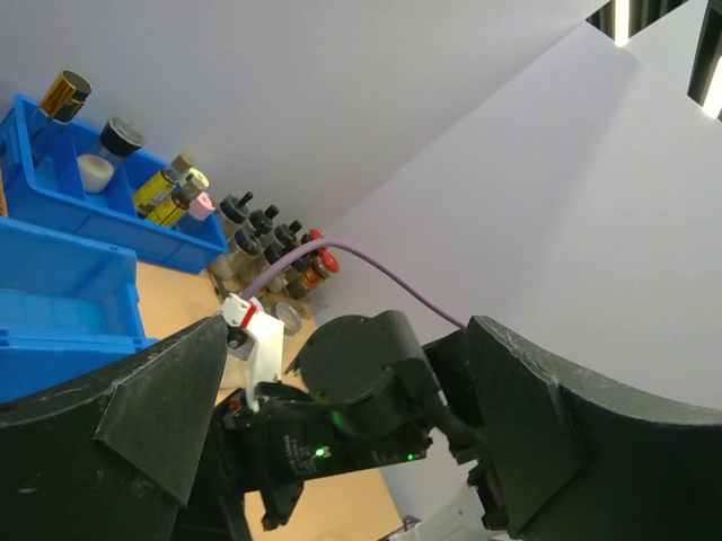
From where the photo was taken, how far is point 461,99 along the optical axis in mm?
1047

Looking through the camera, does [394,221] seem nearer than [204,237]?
No

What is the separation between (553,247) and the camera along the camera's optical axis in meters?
0.91

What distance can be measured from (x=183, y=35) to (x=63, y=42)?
6.43 inches

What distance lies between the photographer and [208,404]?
13.2cm

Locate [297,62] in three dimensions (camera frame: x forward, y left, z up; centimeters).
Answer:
(80.0, 12.2, 39.1)

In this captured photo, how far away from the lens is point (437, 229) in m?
1.05

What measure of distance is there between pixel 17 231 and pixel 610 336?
3.028ft

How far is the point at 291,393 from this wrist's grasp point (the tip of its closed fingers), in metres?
0.19

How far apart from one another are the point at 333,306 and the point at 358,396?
90.9cm

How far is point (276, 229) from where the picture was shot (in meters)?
1.03

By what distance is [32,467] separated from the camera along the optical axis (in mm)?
63

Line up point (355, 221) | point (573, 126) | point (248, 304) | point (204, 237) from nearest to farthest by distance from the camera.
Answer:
point (248, 304)
point (204, 237)
point (573, 126)
point (355, 221)

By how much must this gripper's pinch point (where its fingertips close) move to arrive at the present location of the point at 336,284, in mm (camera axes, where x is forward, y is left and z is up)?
(1002, 65, -4)

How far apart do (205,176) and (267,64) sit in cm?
27.0

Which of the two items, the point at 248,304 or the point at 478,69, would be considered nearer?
the point at 248,304

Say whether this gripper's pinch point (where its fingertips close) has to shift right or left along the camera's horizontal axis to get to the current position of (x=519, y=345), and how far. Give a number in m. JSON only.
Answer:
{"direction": "right", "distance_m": 0.046}

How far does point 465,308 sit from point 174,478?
0.90 meters

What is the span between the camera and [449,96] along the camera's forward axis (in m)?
1.02

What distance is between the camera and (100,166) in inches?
28.75

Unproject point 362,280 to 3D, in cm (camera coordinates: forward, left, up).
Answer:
(111.7, 0.4, -0.8)

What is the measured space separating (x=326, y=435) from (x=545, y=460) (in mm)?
219

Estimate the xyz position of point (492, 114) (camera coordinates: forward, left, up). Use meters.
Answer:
(1.057, -0.309, 0.391)

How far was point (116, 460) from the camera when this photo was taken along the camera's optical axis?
0.276 feet

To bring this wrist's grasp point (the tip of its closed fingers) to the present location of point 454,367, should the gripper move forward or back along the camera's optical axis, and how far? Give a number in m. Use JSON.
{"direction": "forward", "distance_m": 0.151}

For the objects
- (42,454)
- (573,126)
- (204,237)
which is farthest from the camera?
(573,126)

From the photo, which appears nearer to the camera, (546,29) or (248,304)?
(248,304)
